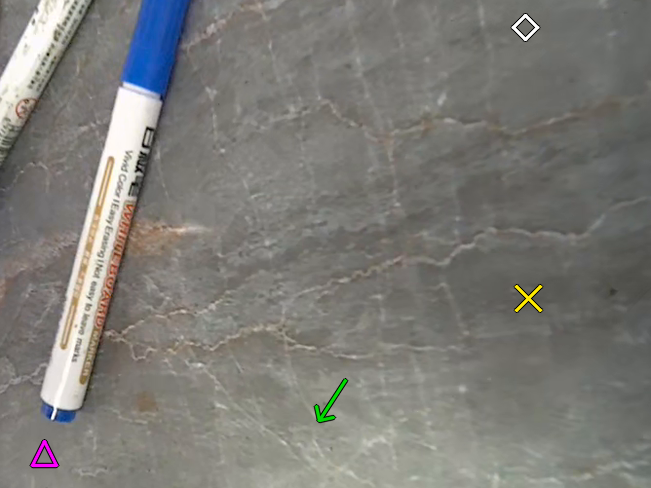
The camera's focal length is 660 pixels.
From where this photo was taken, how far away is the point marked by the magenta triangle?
Around 0.216 m.

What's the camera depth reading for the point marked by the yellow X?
Close to 0.154 m.

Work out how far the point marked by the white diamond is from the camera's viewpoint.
Roughly 0.158 m.

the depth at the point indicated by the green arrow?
The camera is 0.172 m from the point indicated by the green arrow.

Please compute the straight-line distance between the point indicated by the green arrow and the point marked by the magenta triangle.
About 0.112 m, straight-line.

